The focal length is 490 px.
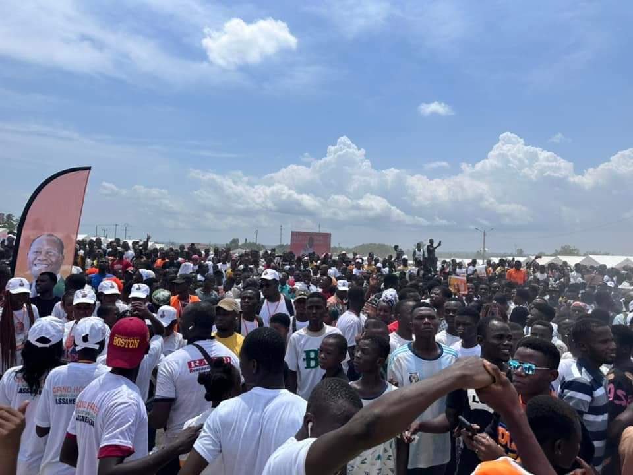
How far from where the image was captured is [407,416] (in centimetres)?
164

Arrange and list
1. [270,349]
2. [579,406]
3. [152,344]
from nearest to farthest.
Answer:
1. [270,349]
2. [579,406]
3. [152,344]

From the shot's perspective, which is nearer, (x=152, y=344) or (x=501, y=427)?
(x=501, y=427)

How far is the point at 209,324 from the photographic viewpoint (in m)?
3.97

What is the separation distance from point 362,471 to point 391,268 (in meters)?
14.8

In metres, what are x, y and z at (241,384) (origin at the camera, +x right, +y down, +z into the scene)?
(-0.51, 1.00, 3.35)

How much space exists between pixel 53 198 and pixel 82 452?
8.01 m

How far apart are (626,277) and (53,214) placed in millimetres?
19739

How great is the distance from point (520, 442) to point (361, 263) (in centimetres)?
1669

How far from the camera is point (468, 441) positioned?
235 centimetres

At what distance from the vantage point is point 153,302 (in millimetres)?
7105

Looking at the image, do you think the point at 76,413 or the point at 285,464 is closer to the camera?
the point at 285,464

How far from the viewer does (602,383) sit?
3908 mm

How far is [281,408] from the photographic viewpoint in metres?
2.64

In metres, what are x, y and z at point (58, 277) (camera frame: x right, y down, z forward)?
(-4.84, 0.75, 9.26)

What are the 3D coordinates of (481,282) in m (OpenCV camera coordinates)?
(4.39, 1.20, 13.13)

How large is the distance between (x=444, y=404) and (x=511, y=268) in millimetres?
14263

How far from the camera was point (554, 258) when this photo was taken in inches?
1176

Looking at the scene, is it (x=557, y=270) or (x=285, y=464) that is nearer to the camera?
(x=285, y=464)

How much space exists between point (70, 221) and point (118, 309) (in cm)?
487

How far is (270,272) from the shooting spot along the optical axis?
7.48 metres

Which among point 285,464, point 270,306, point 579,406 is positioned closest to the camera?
point 285,464

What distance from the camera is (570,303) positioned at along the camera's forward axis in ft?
34.3
